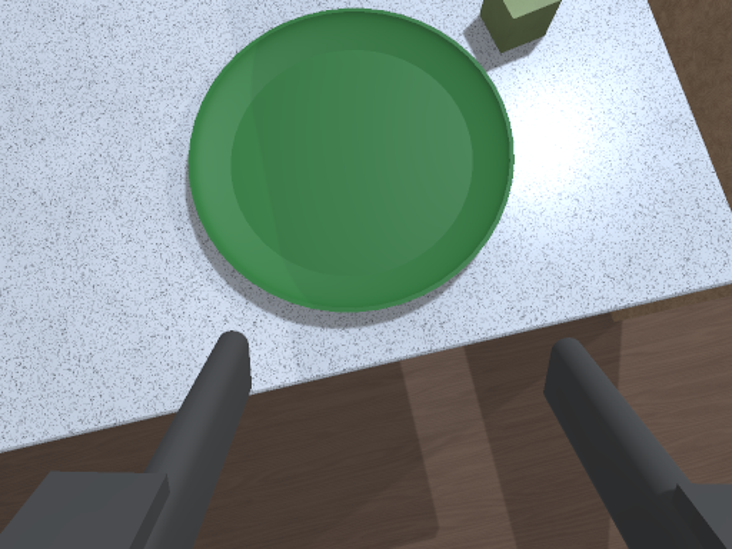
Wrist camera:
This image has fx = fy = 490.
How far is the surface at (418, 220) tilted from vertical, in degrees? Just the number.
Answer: 90
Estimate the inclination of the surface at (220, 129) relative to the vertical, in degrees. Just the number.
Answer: 68
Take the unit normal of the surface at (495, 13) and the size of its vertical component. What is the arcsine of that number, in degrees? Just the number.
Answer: 0
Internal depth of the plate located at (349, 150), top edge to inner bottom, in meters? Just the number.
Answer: 0.013
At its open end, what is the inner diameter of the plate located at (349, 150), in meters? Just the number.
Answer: 0.245
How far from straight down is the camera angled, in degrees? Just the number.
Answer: 12
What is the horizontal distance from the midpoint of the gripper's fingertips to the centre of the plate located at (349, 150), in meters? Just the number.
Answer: 0.170
